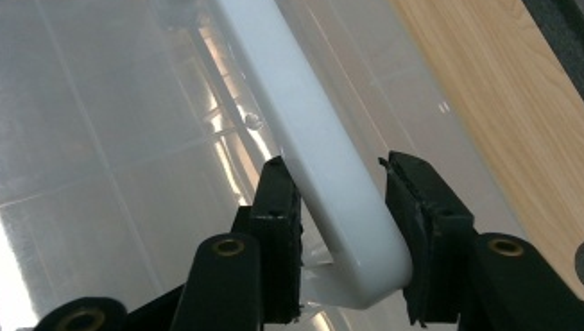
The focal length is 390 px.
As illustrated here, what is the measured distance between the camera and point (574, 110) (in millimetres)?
380

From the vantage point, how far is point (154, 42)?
13.65 inches

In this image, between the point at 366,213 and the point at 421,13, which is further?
the point at 421,13

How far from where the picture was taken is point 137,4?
353 millimetres

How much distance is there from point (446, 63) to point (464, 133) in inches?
2.87

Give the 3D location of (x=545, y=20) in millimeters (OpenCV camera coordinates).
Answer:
(772, -442, 1136)

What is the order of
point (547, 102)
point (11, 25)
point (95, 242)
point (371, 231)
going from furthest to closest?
point (547, 102), point (11, 25), point (95, 242), point (371, 231)

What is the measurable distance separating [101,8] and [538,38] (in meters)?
0.432

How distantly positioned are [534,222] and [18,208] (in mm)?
432

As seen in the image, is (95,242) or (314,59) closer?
(95,242)

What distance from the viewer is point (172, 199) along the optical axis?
1.040ft

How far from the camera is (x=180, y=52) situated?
34.7 centimetres

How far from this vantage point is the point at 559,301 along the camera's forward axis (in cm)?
5.5

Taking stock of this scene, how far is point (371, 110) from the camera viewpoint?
0.355 m

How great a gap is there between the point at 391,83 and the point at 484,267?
32.1 cm

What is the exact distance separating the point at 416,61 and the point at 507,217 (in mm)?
169

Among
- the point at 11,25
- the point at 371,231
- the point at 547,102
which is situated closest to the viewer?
the point at 371,231

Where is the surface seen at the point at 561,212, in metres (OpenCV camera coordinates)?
(0.253, 0.044, 0.352)

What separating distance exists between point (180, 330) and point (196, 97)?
0.305m

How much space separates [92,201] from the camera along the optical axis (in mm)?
310

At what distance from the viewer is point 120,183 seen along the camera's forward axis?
31.6cm

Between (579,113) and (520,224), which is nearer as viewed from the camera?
(520,224)

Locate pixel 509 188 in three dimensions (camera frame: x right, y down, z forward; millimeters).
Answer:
(202, 22, 351)
